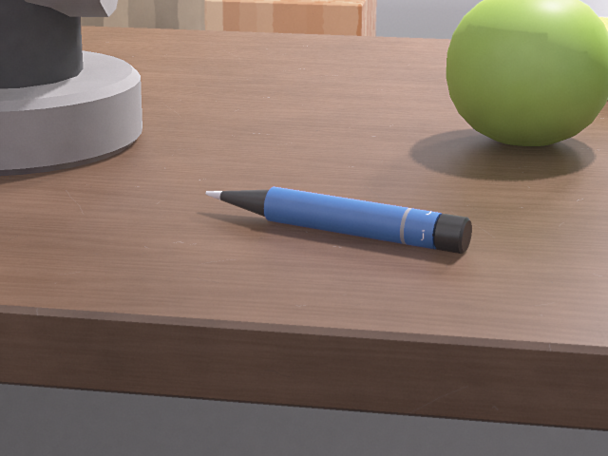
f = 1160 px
<question>whats closer to the camera the marker @ column 355, row 218 or the spot at pixel column 104, row 151</question>
<answer>Between the marker @ column 355, row 218 and the spot at pixel column 104, row 151, the one that comes first in depth is the marker @ column 355, row 218.</answer>
<question>whats closer to the camera the spot at pixel column 482, row 12 or the spot at pixel column 348, row 206</question>
<answer>Between the spot at pixel column 482, row 12 and the spot at pixel column 348, row 206, the one that comes first in depth is the spot at pixel column 348, row 206.</answer>
<question>Quick sanity check: the spot at pixel column 39, row 9 more than 34 inches out from the camera? Write 1 for yes and 0 for no.</question>
<answer>0</answer>
<question>Need depth of the spot at pixel column 91, row 69 from the camera. I need it in inches.</question>
<answer>The spot at pixel column 91, row 69 sits 23.1 inches from the camera.</answer>
